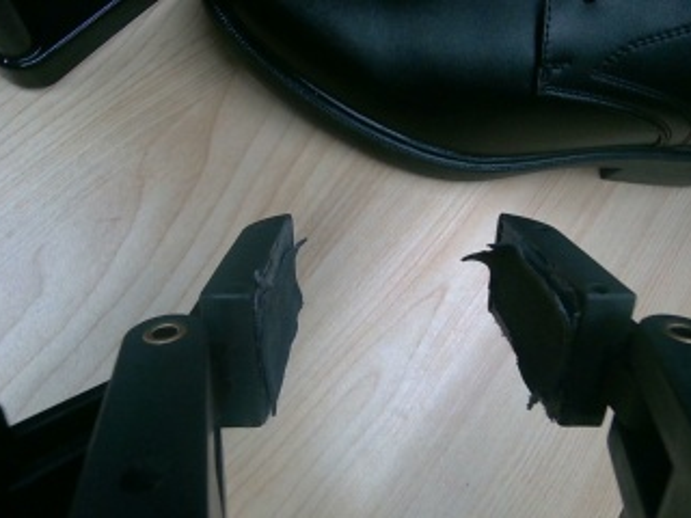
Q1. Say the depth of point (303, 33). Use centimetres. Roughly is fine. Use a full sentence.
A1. In camera coordinates, point (303, 33) has a depth of 18 centimeters.

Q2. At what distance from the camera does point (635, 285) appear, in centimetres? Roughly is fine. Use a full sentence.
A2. Relative to the camera, point (635, 285) sits at a depth of 23 centimeters.

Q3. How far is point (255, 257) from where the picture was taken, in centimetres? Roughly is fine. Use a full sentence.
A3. The z-distance from the camera to point (255, 257) is 9 centimeters.

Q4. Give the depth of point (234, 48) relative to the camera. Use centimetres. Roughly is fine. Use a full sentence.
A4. Point (234, 48) has a depth from the camera of 22 centimeters.

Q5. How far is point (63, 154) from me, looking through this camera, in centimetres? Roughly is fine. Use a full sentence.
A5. The camera sees point (63, 154) at a depth of 19 centimeters.

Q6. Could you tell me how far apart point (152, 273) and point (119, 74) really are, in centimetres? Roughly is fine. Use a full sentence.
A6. Going straight from point (152, 273) to point (119, 74) covers 9 centimeters.

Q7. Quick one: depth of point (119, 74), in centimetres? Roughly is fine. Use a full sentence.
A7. In this image, the depth of point (119, 74) is roughly 20 centimeters.

